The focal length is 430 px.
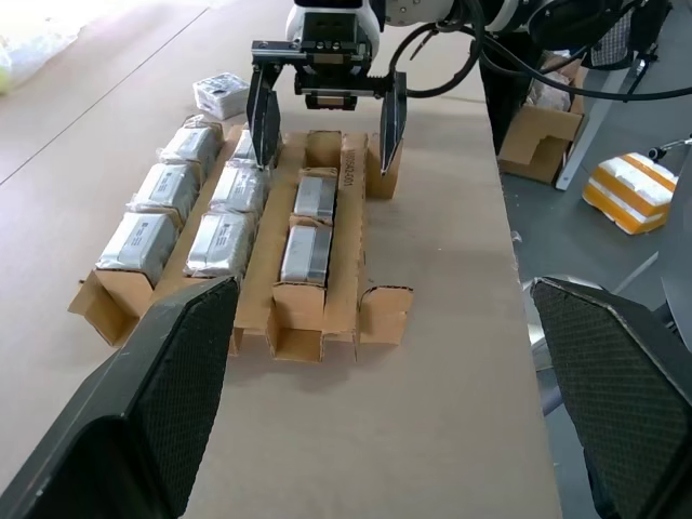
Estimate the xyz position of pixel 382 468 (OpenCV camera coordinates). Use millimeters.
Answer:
(15, 91, 185)

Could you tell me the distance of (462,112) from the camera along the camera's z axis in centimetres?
41.1

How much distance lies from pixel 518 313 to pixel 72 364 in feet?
0.801

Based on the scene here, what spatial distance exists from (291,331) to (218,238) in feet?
0.209

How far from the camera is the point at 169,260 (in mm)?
235

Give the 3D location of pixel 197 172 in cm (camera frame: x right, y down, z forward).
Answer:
(-9.9, -5.8, 28.0)

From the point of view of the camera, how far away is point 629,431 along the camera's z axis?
0.068 m

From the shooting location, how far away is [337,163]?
1.010 ft

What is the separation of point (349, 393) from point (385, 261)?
0.094 m

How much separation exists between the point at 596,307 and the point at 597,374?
0.012 m

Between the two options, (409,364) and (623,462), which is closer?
(623,462)

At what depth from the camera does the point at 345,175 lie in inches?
10.84

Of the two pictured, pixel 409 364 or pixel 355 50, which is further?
pixel 355 50

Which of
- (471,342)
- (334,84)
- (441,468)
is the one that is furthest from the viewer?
(334,84)

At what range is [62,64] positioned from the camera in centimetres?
47.8

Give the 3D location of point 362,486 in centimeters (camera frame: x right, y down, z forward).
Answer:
(0.6, 9.6, 18.0)

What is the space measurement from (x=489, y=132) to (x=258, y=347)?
28.8cm

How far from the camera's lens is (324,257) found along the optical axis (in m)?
0.221

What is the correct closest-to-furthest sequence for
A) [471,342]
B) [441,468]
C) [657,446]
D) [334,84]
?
1. [657,446]
2. [441,468]
3. [471,342]
4. [334,84]

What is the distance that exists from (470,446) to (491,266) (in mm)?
118

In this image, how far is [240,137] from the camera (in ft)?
0.984

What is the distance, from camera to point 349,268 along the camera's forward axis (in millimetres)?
225

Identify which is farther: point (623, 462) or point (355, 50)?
point (355, 50)
